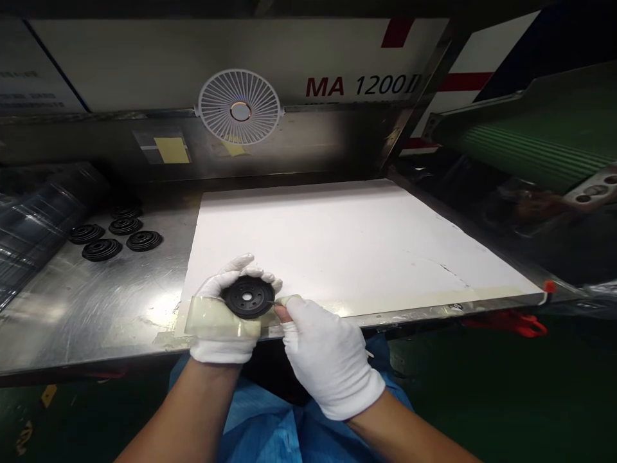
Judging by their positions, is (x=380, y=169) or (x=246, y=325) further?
(x=380, y=169)

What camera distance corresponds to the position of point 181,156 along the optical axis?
48.1 centimetres

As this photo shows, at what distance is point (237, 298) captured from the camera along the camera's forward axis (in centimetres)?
24.1

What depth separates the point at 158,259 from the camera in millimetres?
335

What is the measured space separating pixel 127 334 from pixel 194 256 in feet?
0.56

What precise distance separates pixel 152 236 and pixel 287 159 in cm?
47.1

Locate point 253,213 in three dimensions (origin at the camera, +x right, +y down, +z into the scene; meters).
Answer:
(-0.134, -0.059, 0.467)

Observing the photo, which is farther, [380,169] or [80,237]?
[380,169]

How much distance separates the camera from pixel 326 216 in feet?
1.61

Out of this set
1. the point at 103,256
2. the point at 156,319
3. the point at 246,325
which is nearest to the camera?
the point at 246,325

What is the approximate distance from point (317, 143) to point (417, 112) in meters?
0.26

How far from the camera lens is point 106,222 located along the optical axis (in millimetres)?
373

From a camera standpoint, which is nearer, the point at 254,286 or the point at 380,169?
the point at 254,286

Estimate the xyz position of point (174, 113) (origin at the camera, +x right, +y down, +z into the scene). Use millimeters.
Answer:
(-323, -379, 426)

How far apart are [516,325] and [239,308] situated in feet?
1.63

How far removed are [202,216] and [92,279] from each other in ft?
0.82

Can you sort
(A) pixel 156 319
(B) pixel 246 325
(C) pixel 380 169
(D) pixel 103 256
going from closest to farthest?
(B) pixel 246 325
(A) pixel 156 319
(D) pixel 103 256
(C) pixel 380 169

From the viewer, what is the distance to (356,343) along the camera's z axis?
226 millimetres

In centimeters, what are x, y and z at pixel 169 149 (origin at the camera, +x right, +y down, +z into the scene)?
(-36.5, -28.5, 46.3)

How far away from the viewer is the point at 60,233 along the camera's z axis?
0.32 meters

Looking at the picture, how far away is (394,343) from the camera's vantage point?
972 mm

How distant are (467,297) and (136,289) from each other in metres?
0.53

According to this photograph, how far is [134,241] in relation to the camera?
340 millimetres
